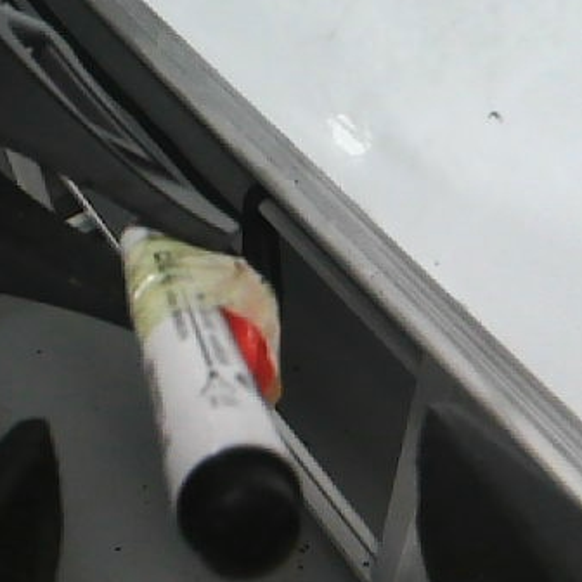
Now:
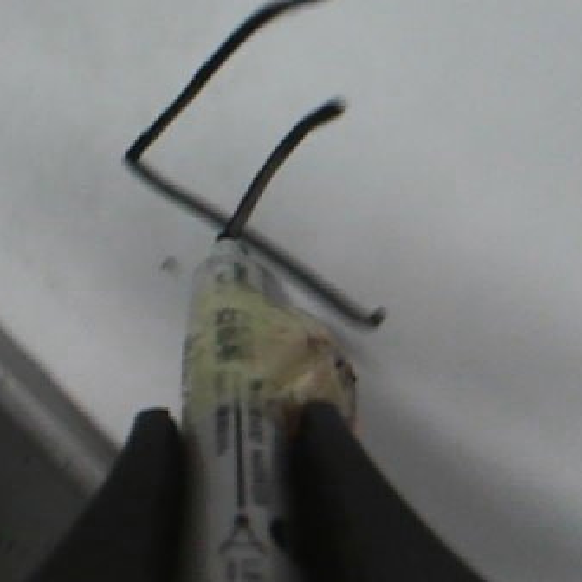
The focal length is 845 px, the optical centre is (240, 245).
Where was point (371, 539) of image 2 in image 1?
on the gripper
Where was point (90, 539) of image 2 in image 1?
on the gripper
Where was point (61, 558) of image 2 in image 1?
on the gripper
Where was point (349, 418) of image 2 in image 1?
on the gripper
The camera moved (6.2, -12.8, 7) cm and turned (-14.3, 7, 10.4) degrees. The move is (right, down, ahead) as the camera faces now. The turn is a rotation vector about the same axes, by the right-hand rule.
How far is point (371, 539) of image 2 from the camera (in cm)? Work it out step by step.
Match in image 1: it moves with the camera, so can't triangulate
Depth by eye ≈ 8.0 cm
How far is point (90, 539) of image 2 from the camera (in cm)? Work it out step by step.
Match in image 1: it moves with the camera, so can't triangulate
Depth by eye ≈ 8.1 cm
